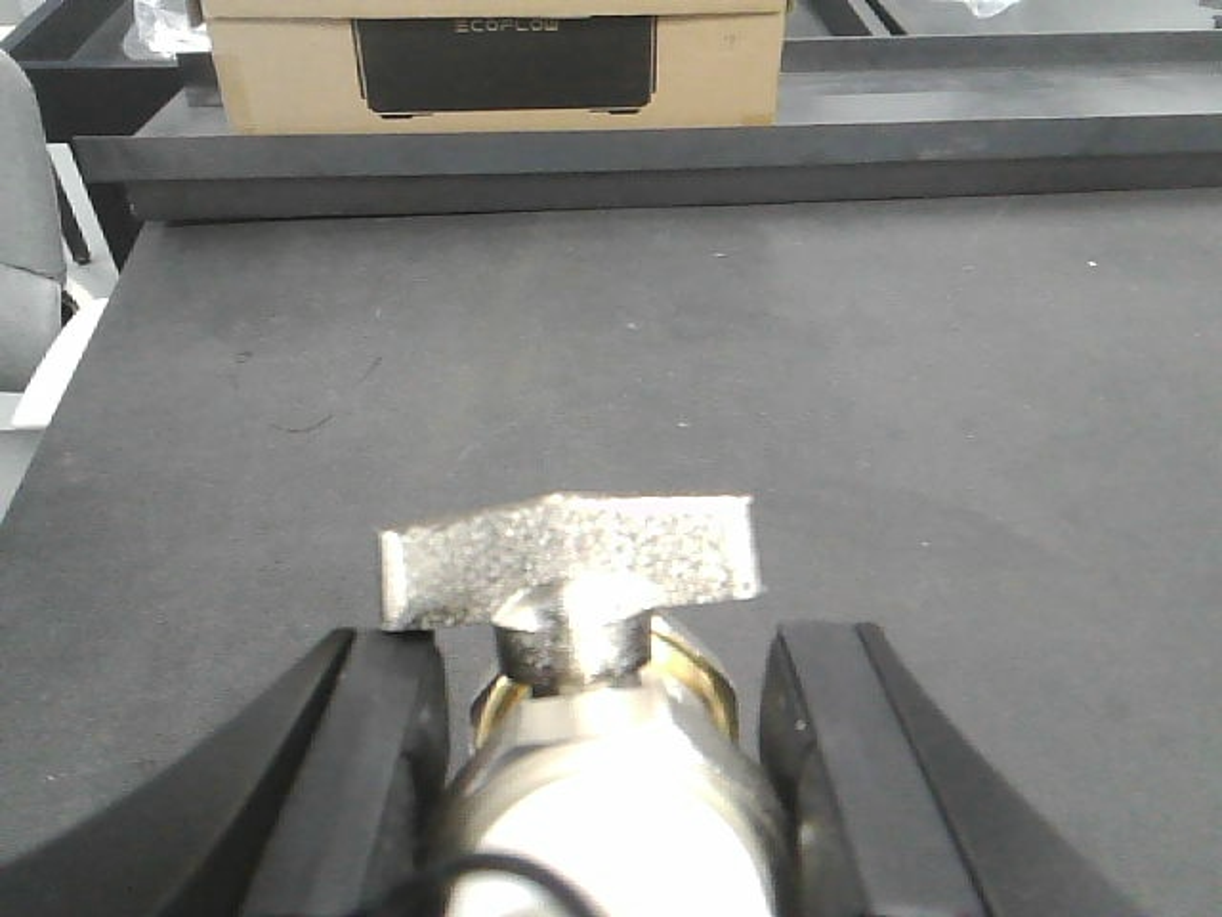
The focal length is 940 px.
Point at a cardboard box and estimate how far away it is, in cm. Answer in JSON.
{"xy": [497, 67], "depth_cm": 78.6}
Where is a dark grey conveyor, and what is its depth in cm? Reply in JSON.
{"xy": [898, 421], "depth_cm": 65.7}
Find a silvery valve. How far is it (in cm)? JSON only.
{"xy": [608, 793], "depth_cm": 8.7}
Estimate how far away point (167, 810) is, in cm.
7.8
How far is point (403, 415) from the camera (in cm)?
64.9
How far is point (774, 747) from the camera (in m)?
0.10
